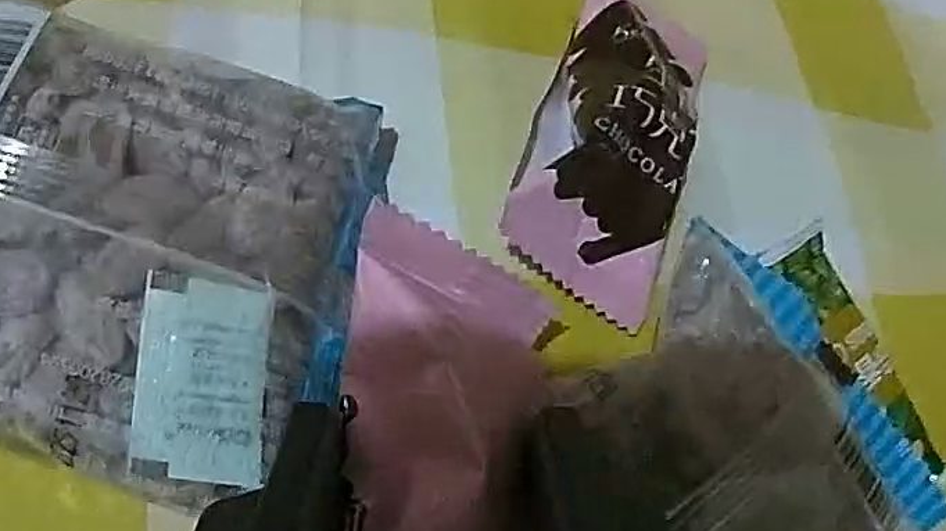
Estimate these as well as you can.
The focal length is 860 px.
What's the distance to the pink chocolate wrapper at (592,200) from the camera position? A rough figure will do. About 16 centimeters
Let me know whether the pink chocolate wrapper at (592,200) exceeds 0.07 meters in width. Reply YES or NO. NO
